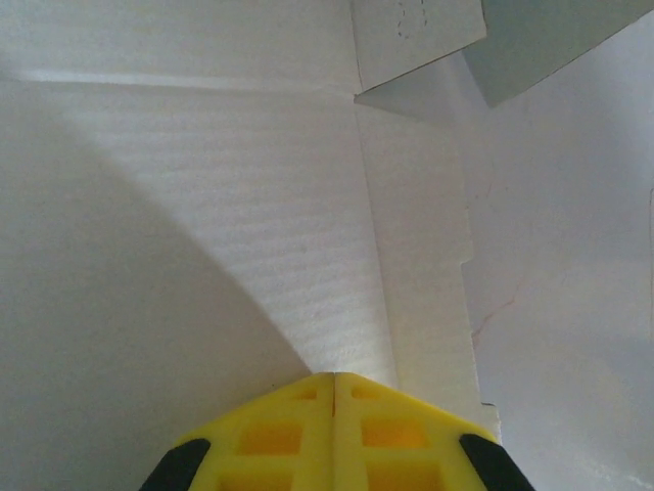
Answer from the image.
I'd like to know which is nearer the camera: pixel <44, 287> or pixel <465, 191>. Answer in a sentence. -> Pretty sure it's pixel <44, 287>.
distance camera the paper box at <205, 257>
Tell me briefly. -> Roughly 85 mm.
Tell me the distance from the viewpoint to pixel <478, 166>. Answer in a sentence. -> Pixel <478, 166> sits about 124 mm away.
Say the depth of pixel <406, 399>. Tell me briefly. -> Maybe 76 mm.
